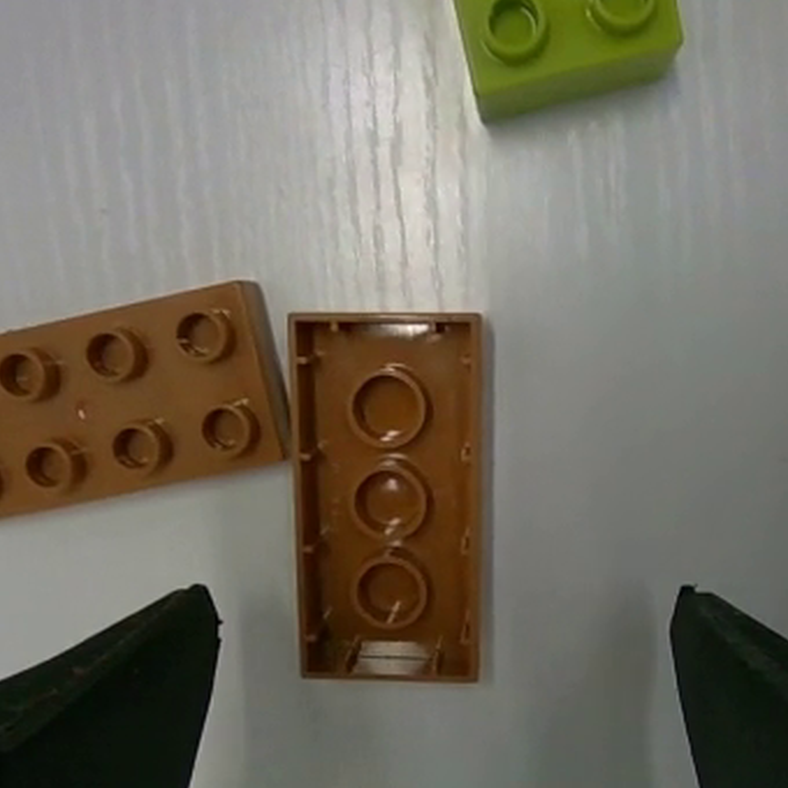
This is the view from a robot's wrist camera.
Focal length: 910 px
Input: If a crop mistakenly cut the lime green lego at (562, 22) out of the photo, which half was removed, left or right?
Output: Right
Input: After turning the image a quarter turn counterclockwise, would the orange-brown lego at (151, 392) sit above or below the lime green lego at (562, 22)?
Output: Below
Input: Which answer, right or left, is the true side of the gripper where the orange-brown lego at (151, 392) sits in the camera view?
Output: Left
